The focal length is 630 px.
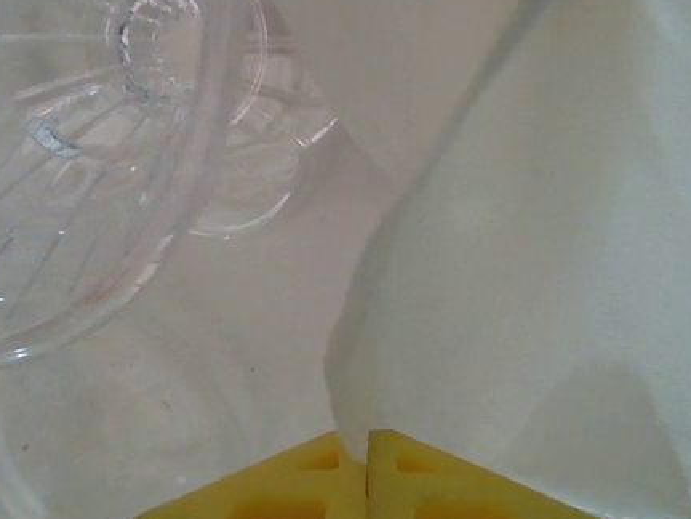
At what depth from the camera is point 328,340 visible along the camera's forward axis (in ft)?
0.552

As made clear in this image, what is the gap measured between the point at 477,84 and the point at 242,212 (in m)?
0.068

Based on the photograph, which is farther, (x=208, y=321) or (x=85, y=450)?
(x=85, y=450)

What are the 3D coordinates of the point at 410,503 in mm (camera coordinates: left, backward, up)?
(-7, -70, -27)

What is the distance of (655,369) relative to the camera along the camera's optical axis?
5.71 inches

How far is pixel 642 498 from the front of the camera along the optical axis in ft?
0.500

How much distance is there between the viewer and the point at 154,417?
19.1 cm

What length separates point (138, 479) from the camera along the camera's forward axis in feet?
0.651

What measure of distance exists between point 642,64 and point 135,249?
0.136 metres

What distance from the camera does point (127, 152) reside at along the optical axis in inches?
6.65

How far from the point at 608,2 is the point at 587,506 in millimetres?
119

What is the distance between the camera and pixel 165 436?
0.191 metres

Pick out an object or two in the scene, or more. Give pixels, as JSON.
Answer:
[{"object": "glass dripper", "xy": [29, 108]}]

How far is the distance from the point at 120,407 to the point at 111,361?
0.049 ft

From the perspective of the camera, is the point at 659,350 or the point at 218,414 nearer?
the point at 659,350

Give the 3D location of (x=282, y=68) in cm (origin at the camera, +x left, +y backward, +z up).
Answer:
(1.5, -15.4, 4.7)

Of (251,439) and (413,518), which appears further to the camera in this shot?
(251,439)

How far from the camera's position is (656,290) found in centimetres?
14.1
